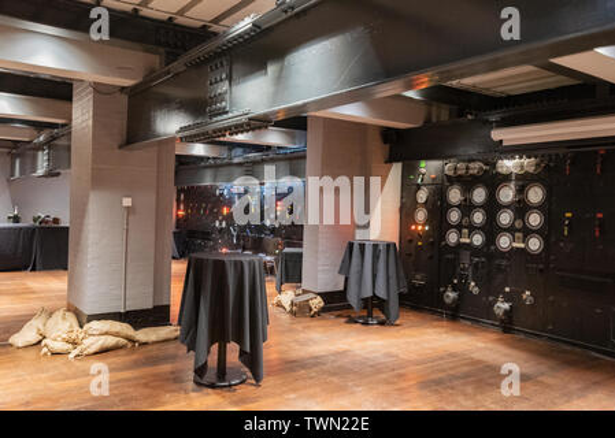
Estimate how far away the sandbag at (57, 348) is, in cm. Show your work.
Endpoints: (41, 347), (74, 347)
Physical span ≈ 35.4 cm
Span in pixels = 74 - 41 = 33 px
Focal length ≈ 480 px
Distance = focal length * physical span / span in pixels = 480 * 35.4 / 33 = 514.9 cm
